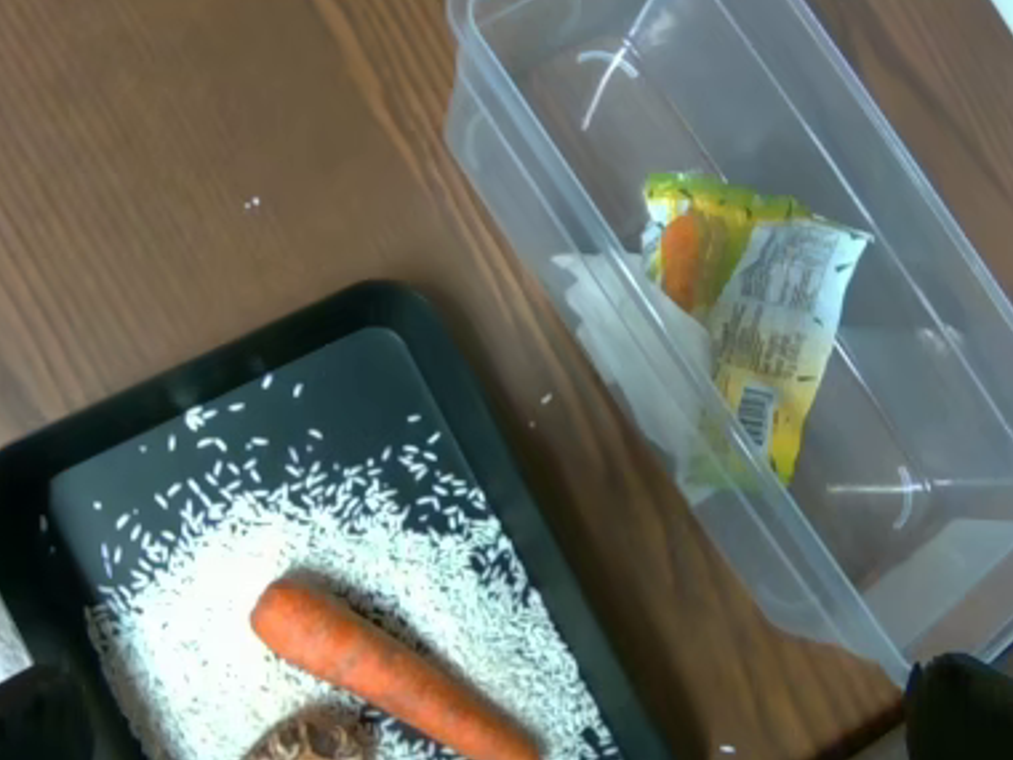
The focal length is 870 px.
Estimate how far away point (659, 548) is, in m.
0.40
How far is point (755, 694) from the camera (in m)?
0.40
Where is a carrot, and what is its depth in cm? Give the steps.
Location: (310, 628)
Opposite edges: (260, 602), (537, 752)
Apparent size = √((537 - 260)² + (752 - 602)²) = 315 px
True size ≈ 12.9 cm
Depth = focal length × true size / apparent size = 870 × 12.9 / 315 = 35.6 cm
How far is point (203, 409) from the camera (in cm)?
36.1
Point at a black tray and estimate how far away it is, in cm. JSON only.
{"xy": [54, 468], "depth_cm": 34.0}
